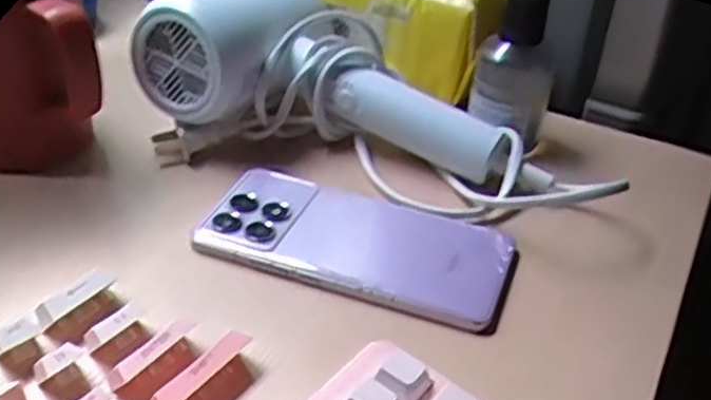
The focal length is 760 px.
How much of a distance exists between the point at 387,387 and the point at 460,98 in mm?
251

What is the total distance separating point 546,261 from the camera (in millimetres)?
401

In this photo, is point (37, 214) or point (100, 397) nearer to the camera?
point (100, 397)

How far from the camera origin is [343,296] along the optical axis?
0.361 meters

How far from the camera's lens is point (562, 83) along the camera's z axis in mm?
539

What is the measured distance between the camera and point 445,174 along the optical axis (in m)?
0.443

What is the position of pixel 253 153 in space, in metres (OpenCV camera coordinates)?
(-0.061, -0.028, 0.455)

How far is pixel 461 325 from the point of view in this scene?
346 mm

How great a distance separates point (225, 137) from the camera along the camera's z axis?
17.92 inches

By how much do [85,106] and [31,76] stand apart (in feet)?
0.096

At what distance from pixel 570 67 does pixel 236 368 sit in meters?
0.324

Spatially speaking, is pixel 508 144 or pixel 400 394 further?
pixel 508 144

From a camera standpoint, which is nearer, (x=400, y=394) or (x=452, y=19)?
(x=400, y=394)

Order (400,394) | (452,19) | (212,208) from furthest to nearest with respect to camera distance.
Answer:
(452,19), (212,208), (400,394)

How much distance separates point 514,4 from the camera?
420 millimetres

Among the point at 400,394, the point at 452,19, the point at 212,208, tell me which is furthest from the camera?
the point at 452,19

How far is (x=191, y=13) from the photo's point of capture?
16.45 inches

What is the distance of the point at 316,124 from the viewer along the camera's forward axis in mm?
461

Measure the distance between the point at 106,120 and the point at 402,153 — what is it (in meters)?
0.184

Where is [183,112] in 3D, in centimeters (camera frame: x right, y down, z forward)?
(-9.9, -5.0, 43.9)

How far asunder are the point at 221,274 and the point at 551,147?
0.766 feet

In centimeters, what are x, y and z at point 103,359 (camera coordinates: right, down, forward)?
(-10.9, 6.9, 32.7)

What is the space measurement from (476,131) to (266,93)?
0.123m
